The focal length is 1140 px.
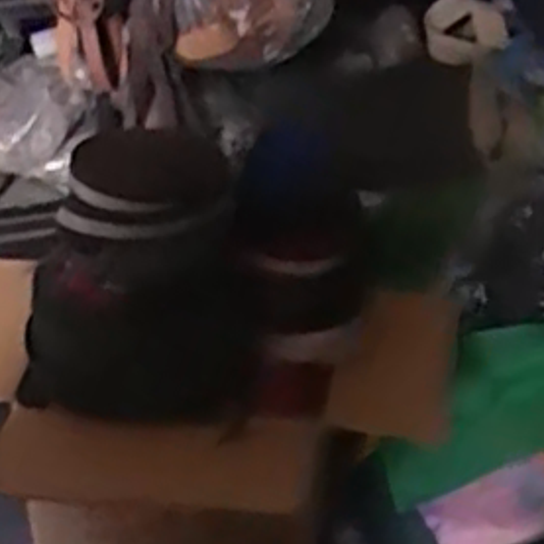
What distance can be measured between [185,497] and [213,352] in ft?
0.453

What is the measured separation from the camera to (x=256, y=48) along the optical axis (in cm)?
119.9

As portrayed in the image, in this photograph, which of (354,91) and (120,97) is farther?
(354,91)

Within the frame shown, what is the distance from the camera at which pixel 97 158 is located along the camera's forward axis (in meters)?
0.953

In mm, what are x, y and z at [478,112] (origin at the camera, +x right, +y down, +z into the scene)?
(254, -196, 1398)

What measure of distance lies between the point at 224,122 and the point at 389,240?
395 millimetres

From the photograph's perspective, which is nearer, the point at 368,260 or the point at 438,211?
the point at 368,260

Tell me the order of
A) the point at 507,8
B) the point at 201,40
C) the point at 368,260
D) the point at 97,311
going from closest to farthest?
the point at 97,311 → the point at 368,260 → the point at 201,40 → the point at 507,8

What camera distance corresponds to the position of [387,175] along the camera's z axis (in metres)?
1.311

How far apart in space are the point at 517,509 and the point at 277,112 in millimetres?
533

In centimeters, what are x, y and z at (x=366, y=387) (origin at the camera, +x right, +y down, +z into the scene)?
(8.4, 10.2, 101.9)

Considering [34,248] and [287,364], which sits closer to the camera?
[287,364]

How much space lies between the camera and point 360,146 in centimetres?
134.9

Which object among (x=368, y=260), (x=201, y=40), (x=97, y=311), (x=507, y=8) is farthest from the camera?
(x=507, y=8)

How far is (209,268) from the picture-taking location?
971 millimetres

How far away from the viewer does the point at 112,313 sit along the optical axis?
3.063ft

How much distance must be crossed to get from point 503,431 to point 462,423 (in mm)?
43

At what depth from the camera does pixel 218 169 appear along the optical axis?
999 millimetres

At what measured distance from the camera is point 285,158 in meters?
1.337

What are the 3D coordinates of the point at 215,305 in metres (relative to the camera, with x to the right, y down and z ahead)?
(-0.048, 0.028, 0.976)

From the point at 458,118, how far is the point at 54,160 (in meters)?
0.480

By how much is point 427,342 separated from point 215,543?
258mm

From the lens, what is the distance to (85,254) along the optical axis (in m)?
0.933
